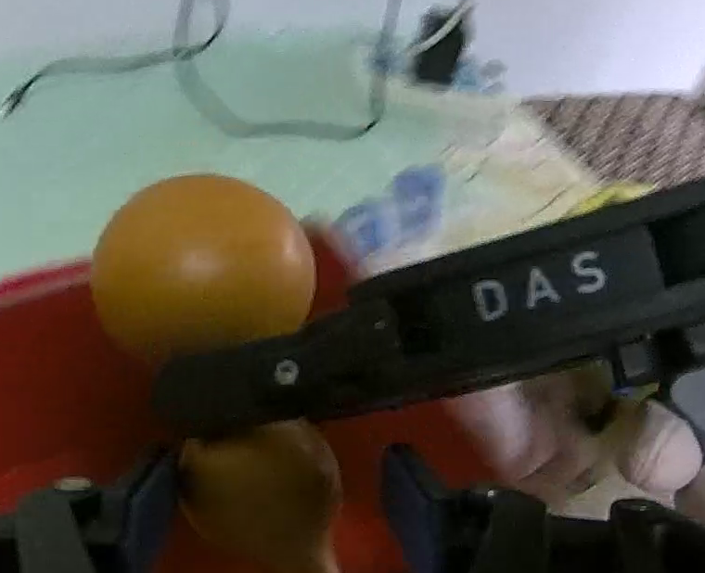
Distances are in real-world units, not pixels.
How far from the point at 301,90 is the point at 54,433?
0.429 meters

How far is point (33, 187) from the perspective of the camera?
0.458m

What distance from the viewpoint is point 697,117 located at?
1250 mm

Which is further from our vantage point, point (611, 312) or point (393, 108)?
point (393, 108)

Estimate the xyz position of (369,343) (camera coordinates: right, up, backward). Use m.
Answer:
(0.003, -0.009, -0.109)

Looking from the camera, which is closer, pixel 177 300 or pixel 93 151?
pixel 177 300

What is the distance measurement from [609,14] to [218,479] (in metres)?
1.070

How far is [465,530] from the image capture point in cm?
10.2

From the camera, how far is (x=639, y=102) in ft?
3.902

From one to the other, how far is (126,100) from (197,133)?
0.075 meters

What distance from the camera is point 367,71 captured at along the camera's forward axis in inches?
24.77

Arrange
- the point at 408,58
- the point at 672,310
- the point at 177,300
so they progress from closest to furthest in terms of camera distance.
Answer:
the point at 672,310 → the point at 177,300 → the point at 408,58

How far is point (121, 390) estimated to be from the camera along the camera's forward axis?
31.8 centimetres

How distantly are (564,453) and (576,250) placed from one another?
31.8 centimetres

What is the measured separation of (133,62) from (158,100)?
0.223ft

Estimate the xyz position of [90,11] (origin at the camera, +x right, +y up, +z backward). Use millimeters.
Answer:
(-236, 254, -565)

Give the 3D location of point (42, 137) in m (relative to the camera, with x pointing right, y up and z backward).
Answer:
(-0.243, 0.118, -0.497)

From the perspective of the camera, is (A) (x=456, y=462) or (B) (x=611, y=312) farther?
(A) (x=456, y=462)

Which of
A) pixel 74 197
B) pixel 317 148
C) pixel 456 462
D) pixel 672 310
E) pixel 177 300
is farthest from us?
pixel 317 148

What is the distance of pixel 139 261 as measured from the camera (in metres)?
0.138

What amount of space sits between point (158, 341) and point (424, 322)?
65 millimetres

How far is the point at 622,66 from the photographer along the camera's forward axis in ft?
3.674

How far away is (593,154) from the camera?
98.5cm
